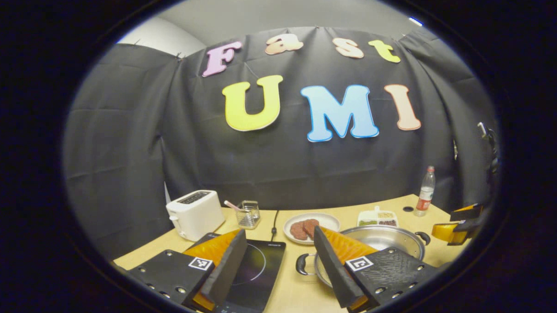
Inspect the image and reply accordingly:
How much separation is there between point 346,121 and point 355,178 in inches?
13.29

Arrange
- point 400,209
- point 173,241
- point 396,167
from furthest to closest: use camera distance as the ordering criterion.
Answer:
1. point 396,167
2. point 400,209
3. point 173,241

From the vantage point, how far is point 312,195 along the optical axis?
0.728 m

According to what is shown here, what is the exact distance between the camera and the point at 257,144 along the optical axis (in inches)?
29.23

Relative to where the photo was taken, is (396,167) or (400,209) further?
(396,167)

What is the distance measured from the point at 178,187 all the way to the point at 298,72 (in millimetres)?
1107

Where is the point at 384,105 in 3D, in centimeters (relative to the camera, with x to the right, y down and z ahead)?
(58.7, -32.7, 61.7)

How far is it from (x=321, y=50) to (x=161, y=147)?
4.252 feet

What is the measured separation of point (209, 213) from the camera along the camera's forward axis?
0.517 m

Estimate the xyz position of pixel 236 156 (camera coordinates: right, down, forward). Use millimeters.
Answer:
(-226, -3, 762)

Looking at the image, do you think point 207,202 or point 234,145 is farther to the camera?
point 234,145

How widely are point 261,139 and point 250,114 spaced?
0.168m

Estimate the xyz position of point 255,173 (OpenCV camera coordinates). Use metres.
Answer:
(-0.123, 0.101, 0.759)

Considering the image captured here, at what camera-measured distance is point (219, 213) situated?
582mm

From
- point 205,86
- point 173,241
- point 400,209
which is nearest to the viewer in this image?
point 173,241

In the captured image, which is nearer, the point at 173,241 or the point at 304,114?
the point at 173,241

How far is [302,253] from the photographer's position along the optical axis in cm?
35.8

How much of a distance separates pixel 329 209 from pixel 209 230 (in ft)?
1.819

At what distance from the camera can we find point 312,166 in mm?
716

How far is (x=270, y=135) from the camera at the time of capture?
0.732 meters

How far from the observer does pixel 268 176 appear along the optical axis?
0.752 meters

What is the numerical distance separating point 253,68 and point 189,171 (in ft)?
2.705

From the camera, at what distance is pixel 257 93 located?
73.7 cm
